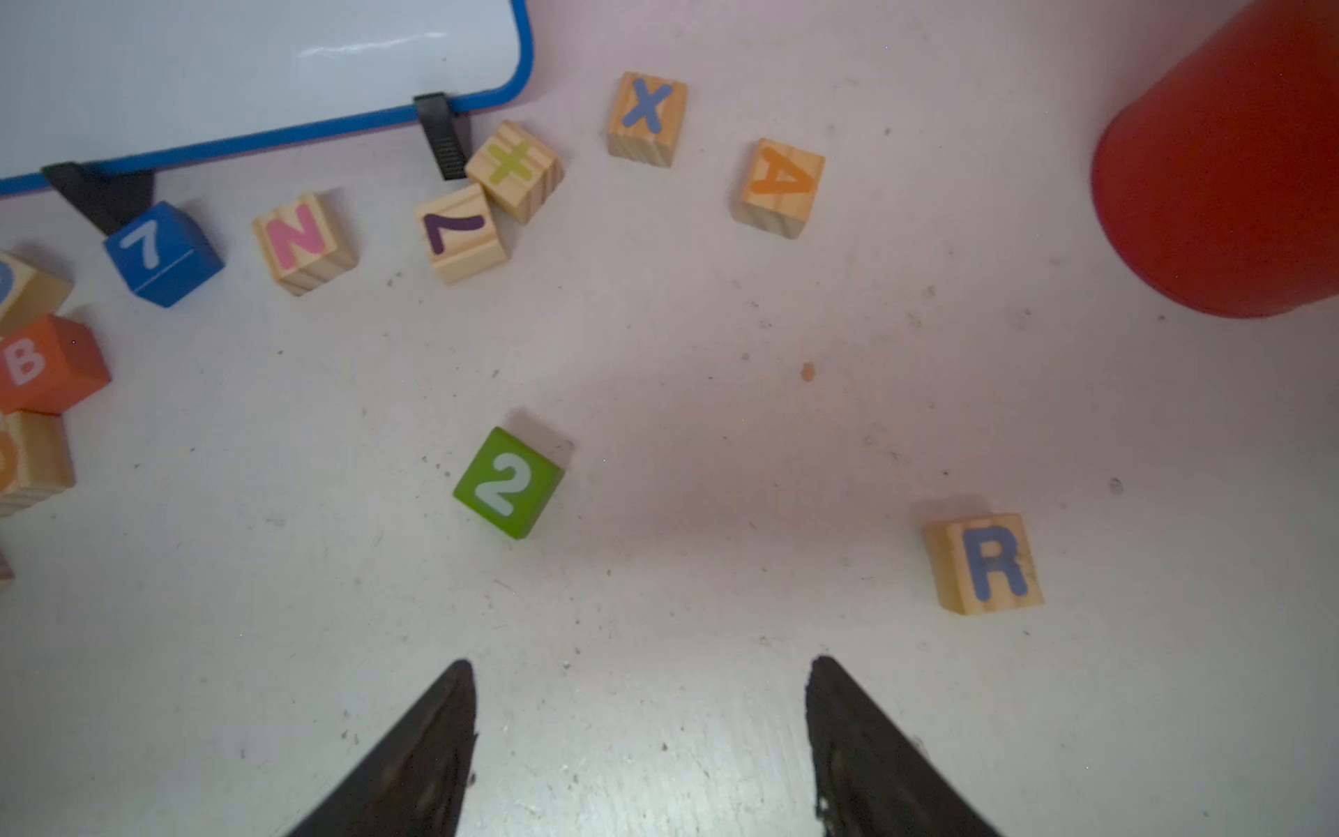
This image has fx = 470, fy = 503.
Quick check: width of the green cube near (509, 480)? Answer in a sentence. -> The real width of the green cube near (509, 480) is roughly 32 mm.
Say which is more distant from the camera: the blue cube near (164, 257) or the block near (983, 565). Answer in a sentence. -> Depth comparison of the blue cube near (164, 257) and the block near (983, 565): the farther is the blue cube.
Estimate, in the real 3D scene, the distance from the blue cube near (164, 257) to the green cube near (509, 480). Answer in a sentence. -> The real-world distance between the blue cube near (164, 257) and the green cube near (509, 480) is approximately 176 mm.
